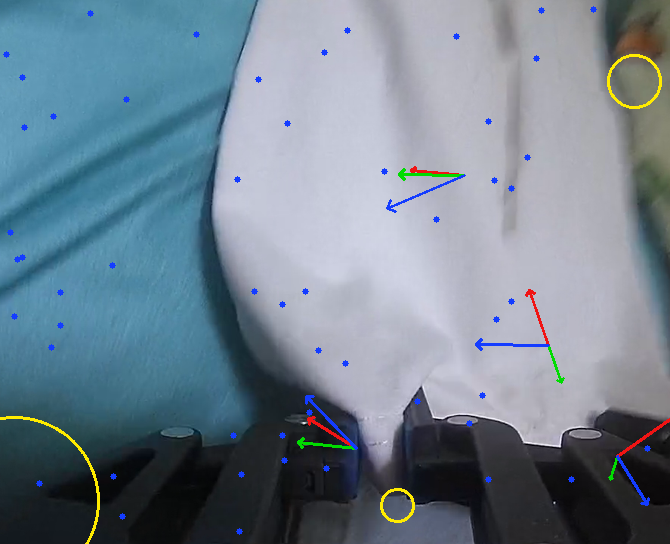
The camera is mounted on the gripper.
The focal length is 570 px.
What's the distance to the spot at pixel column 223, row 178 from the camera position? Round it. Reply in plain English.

In camera coordinates, the spot at pixel column 223, row 178 has a depth of 20 cm.

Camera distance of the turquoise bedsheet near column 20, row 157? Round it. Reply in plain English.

Along the camera's viewing axis, the turquoise bedsheet near column 20, row 157 is 17 cm out.

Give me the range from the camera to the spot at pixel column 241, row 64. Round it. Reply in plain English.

Along the camera's viewing axis, the spot at pixel column 241, row 64 is 22 cm out.

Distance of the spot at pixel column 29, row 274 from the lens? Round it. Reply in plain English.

From where the picture was taken, the spot at pixel column 29, row 274 is about 17 cm away.

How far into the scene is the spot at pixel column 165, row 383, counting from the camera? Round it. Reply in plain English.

The camera sees the spot at pixel column 165, row 383 at a depth of 18 cm.

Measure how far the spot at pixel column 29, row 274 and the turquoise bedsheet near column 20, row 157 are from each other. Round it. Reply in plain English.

The distance of the spot at pixel column 29, row 274 from the turquoise bedsheet near column 20, row 157 is about 4 cm.

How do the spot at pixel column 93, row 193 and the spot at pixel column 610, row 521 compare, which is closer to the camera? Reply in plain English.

In this photo, of the spot at pixel column 93, row 193 and the spot at pixel column 610, row 521, the one closer to the camera is the spot at pixel column 610, row 521.

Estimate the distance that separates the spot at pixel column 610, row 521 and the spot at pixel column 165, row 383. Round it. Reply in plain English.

The segment joining the spot at pixel column 610, row 521 and the spot at pixel column 165, row 383 has a length of 15 cm.

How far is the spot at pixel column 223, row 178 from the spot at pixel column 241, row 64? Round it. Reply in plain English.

A string stretched from the spot at pixel column 223, row 178 to the spot at pixel column 241, row 64 would measure 6 cm.

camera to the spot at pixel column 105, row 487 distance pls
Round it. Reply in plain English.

Looking through the camera, the spot at pixel column 105, row 487 is about 8 cm away.

